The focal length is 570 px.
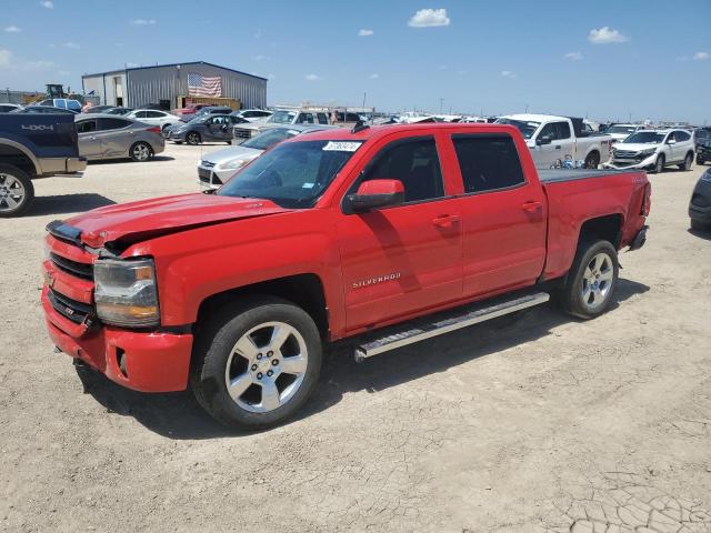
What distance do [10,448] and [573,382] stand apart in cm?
373

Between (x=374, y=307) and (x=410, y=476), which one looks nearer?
(x=410, y=476)

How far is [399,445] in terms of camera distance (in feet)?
11.0

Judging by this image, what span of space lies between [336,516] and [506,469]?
1.00m

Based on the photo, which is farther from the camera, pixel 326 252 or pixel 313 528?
pixel 326 252

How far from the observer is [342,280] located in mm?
3627

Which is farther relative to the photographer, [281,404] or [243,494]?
[281,404]

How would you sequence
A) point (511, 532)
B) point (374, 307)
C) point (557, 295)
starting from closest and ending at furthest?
point (511, 532), point (374, 307), point (557, 295)

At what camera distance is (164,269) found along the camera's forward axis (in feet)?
9.89

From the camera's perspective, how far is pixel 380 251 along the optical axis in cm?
377

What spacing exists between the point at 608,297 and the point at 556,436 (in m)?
2.70

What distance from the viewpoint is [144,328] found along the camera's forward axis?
310cm

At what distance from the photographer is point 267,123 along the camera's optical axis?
69.1ft

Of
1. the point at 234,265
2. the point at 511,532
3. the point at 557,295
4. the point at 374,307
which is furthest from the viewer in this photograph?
the point at 557,295

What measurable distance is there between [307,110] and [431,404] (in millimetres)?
20255

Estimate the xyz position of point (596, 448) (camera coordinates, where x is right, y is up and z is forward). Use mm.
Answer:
(1415, -1069, 3344)

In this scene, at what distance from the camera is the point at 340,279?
3.62 meters

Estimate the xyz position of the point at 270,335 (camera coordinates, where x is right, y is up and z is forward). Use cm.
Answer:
(-52, -43, 350)

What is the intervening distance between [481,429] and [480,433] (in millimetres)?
57

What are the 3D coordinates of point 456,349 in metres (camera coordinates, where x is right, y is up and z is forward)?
(0.85, -0.70, 4.80)

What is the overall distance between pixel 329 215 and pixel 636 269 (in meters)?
5.64

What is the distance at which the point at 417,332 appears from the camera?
404 cm

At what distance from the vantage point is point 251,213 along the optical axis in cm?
343
